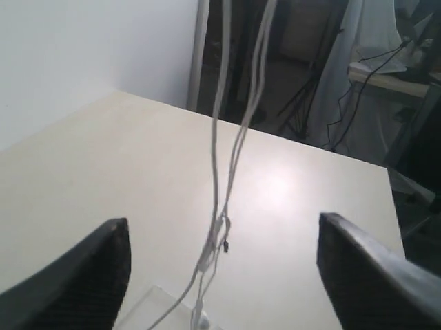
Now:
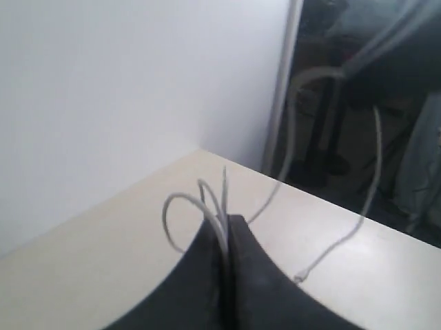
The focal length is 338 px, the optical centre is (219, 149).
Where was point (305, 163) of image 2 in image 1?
[225, 113]
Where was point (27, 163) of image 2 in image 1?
out of view
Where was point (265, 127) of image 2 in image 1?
[185, 70]
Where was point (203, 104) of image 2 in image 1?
[114, 32]
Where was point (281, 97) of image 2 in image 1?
[199, 35]
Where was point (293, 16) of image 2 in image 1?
out of view
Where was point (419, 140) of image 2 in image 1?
[327, 80]
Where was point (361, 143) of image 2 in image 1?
[274, 92]
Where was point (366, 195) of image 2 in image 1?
hidden
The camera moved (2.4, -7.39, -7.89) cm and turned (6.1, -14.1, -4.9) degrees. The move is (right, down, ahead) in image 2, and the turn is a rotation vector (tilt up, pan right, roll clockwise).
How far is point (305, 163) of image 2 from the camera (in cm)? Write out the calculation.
Match in image 1: (225, 113)
Lens distortion: small
Corrected for the turn = (225, 113) rotated by (-6.1, 14.1, 4.9) degrees = (312, 153)
Shift in y = 153 - 163 = -10 px
Pixels from centre = 153 - 149 = 4 px
Depth = (focal length * move down - pixels from centre * move ahead) / shift = (338 * (-7.39) - 4 * (-7.89)) / (-10) = (-2497.82 - (-31.56)) / (-10) = -2466.26 / (-10) = 246.6 cm
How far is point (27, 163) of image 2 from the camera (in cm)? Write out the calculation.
Match in image 1: out of view, so can't triangulate
Estimated depth ~ 57.6 cm
